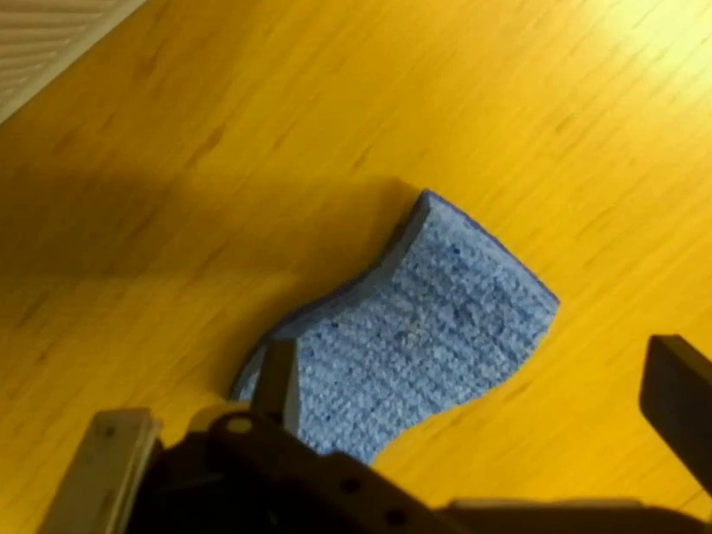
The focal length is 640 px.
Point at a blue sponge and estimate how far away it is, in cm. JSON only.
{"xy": [405, 333], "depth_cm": 23.2}
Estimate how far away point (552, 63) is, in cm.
21.3
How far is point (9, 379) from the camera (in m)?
0.257
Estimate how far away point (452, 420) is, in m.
0.264
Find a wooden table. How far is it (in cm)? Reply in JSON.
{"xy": [672, 242], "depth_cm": 23.5}
